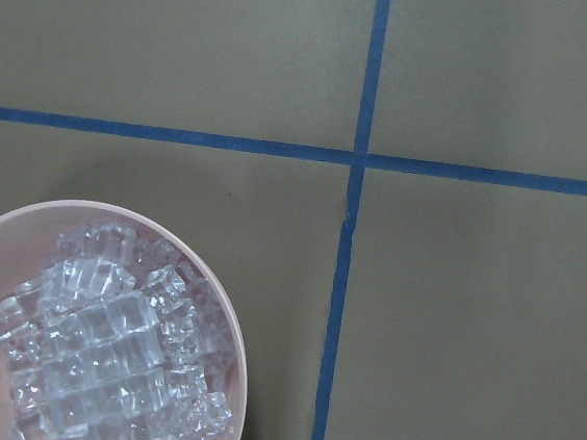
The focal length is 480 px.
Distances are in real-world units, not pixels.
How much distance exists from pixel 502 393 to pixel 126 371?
25.2 cm

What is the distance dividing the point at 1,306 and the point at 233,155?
0.188m

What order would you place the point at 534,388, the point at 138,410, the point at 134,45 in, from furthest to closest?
the point at 134,45
the point at 534,388
the point at 138,410

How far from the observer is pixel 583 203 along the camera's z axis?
33.3cm

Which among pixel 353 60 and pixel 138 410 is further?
pixel 353 60

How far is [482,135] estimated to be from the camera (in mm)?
341

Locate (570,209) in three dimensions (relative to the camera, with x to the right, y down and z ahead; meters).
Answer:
(0.190, -0.007, 0.334)

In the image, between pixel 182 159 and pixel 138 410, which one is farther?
pixel 182 159

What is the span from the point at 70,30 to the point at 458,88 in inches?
11.74

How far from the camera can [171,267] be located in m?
0.303

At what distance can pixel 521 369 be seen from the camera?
13.10 inches

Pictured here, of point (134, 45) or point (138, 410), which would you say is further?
point (134, 45)

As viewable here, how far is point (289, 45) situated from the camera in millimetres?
357

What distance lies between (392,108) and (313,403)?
0.219m

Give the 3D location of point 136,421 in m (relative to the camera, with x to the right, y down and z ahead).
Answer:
(-0.099, 0.127, 0.300)

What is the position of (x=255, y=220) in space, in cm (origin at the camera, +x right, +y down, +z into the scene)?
(-2.8, 0.0, 35.3)

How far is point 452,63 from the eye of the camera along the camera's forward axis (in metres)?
0.345

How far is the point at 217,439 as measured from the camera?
29.3 centimetres

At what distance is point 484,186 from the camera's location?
34.0 centimetres

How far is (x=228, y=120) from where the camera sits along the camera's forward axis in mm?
359

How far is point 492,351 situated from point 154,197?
26.7cm

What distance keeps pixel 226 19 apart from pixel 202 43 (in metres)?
0.025

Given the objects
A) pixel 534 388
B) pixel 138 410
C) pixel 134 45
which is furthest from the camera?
pixel 134 45
